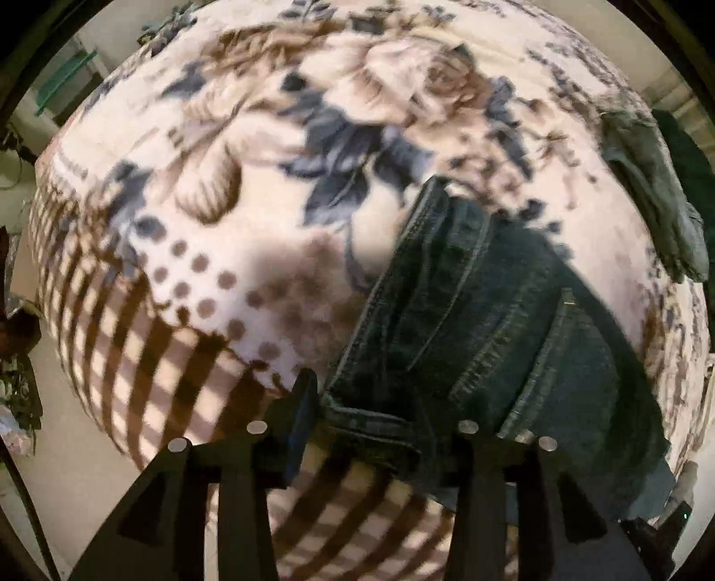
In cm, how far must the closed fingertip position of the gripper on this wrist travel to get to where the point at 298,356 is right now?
3.5

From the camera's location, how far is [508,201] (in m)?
0.178

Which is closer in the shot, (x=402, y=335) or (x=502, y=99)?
(x=402, y=335)

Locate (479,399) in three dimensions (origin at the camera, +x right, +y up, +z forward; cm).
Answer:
(5.5, -4.5, 11.2)

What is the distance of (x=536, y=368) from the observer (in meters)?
0.115

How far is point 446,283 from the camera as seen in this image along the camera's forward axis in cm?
11.8

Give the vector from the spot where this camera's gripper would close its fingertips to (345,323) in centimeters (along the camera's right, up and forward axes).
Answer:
(-0.8, 2.4, 1.6)

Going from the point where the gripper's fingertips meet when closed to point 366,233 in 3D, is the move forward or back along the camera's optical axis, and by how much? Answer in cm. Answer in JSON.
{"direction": "forward", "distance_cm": 2.7}

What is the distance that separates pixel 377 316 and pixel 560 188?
0.225 meters

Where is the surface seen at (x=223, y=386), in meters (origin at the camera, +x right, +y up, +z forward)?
(-0.075, -0.046, 0.130)

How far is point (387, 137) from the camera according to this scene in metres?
0.172

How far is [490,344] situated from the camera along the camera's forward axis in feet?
0.380

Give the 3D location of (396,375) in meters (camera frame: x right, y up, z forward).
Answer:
(0.015, -0.031, 0.112)

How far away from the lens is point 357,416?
10.6 cm

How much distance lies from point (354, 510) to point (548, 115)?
0.422 metres

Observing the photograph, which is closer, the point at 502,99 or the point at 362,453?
the point at 362,453

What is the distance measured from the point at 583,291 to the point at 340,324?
15.0 centimetres

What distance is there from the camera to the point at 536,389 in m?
0.114

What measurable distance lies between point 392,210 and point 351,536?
0.208 meters

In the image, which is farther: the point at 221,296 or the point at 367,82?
the point at 367,82

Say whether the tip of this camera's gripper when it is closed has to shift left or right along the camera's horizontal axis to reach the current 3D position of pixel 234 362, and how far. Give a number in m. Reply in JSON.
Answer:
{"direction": "left", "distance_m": 0.068}

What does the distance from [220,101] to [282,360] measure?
0.213 metres

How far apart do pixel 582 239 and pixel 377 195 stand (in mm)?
192

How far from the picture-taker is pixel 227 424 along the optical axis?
12.8cm

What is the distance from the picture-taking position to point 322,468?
13.1 cm
